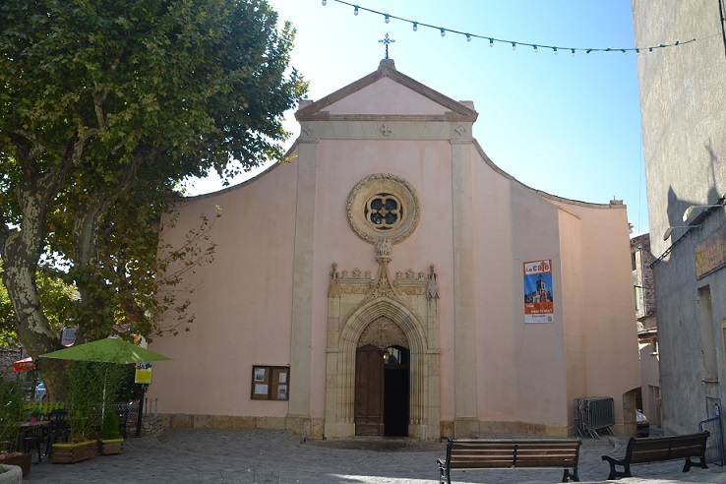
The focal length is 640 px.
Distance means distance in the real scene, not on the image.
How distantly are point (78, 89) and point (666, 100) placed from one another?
12.9 m

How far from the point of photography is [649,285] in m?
28.1

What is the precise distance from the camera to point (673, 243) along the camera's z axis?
47.1 feet

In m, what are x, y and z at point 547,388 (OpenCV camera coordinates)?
(4.73, 3.74, 16.48)

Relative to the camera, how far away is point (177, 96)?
13.0m

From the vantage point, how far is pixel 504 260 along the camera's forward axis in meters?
17.6

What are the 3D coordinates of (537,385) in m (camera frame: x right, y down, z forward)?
(4.52, 3.70, 16.64)

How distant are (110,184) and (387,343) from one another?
819 centimetres

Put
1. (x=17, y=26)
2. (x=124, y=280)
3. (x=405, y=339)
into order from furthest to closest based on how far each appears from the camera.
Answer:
(x=405, y=339)
(x=124, y=280)
(x=17, y=26)

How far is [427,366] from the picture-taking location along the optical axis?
16984 millimetres

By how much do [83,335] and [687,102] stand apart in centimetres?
1347

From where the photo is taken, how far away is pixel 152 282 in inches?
597

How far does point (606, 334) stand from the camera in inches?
705

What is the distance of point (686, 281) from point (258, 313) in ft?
34.4

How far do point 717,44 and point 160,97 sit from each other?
10651mm

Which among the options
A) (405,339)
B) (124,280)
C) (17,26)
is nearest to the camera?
(17,26)

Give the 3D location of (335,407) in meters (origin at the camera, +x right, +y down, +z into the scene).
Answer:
(-0.71, 4.33, 16.78)

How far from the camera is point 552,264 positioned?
16.9 metres

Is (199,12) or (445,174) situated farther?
(445,174)

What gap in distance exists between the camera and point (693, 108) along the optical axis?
504 inches

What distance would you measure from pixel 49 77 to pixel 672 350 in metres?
15.0

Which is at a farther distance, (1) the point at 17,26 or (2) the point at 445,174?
(2) the point at 445,174

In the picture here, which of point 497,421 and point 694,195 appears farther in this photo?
point 497,421
